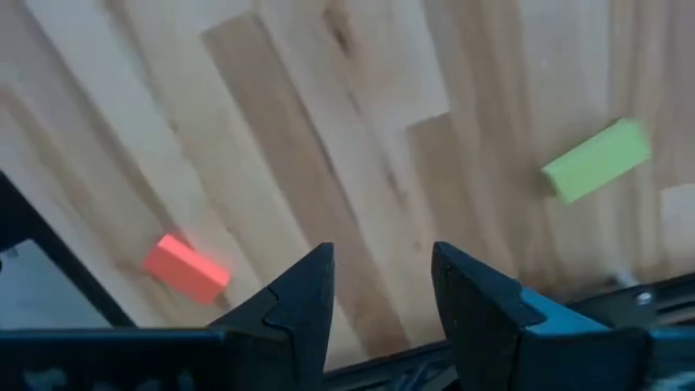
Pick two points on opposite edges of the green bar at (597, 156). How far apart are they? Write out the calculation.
True size ≈ 3.3 cm
Edge pixels: (587, 140), (612, 180)
Apparent size = sqrt((612 - 587)^2 + (180 - 140)^2) = 47 px
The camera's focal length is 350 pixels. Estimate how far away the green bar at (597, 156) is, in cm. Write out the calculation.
Distance = focal length * true size / apparent size = 350 * 3.3 / 47 = 24.6 cm
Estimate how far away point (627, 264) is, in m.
0.290
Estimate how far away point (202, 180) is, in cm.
25.8
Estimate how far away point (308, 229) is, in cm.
27.6
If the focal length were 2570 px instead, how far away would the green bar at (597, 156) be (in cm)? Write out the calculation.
Distance = focal length * true size / apparent size = 2570 * 3.3 / 47 = 180.4 cm
